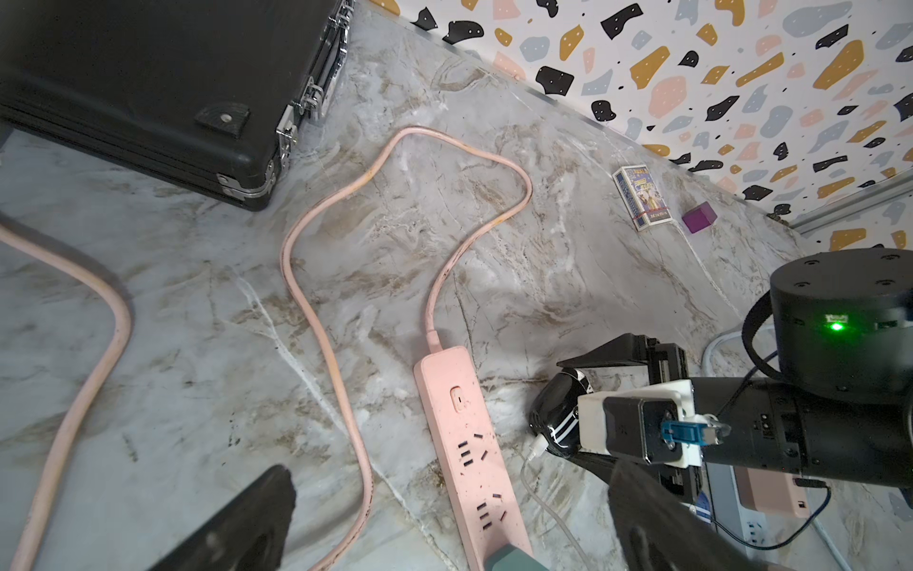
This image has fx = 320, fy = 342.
**Question:** If the case located at (176, 88) were shoved to the left across the picture, would it head toward the middle or the edge?
**Answer:** the edge

**Question:** Seen through the back of a slide of this image, which side holds the case located at (176, 88), right or left?
**Answer:** right

